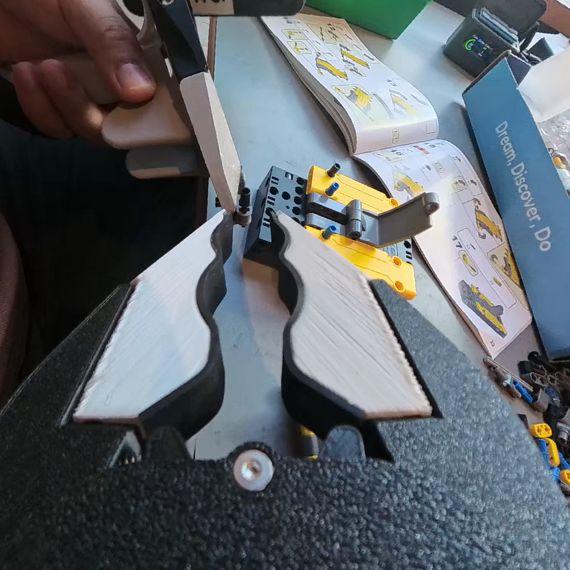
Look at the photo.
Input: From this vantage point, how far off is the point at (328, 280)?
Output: 99mm
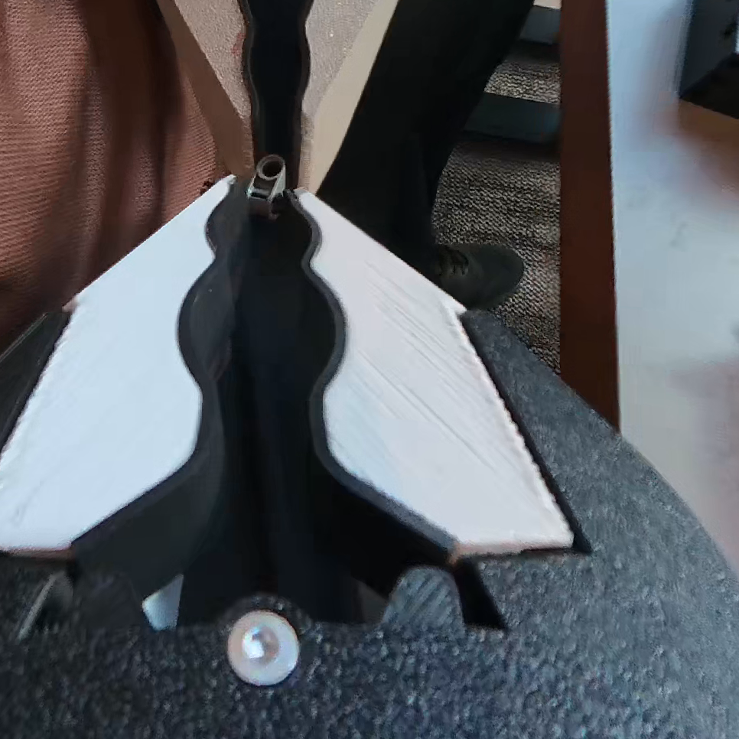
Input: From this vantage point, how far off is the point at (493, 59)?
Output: 430mm
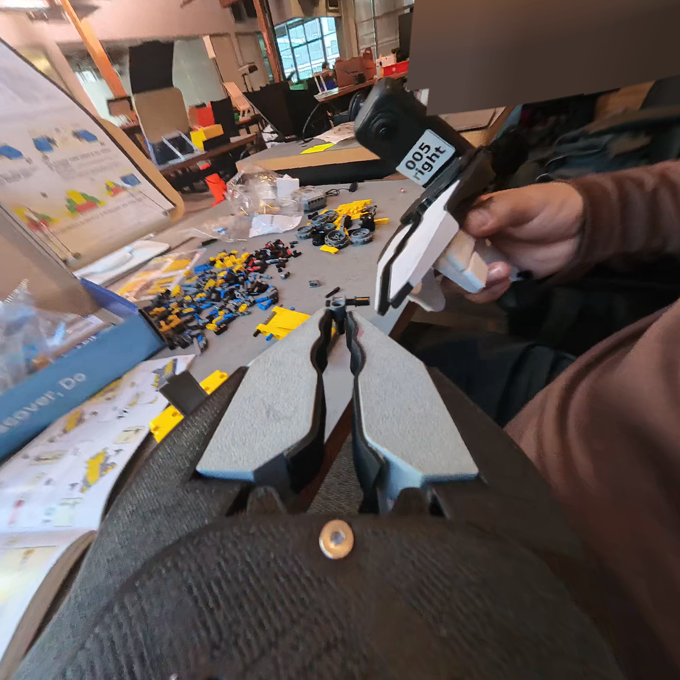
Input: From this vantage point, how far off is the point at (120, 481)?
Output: 234mm
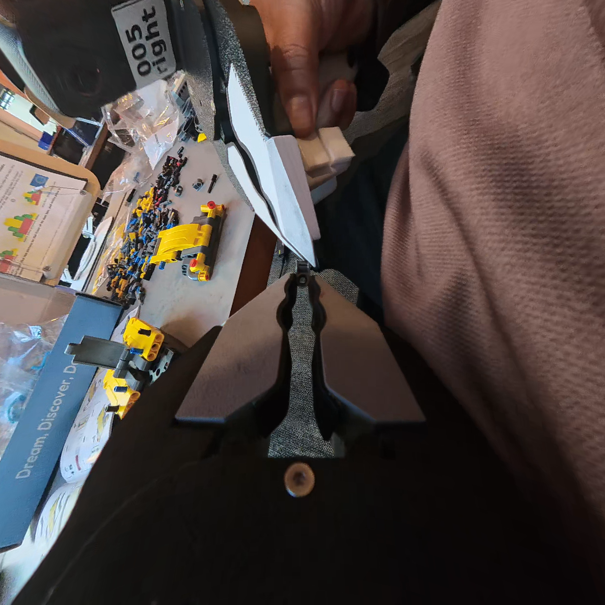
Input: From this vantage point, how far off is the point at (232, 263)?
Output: 232mm
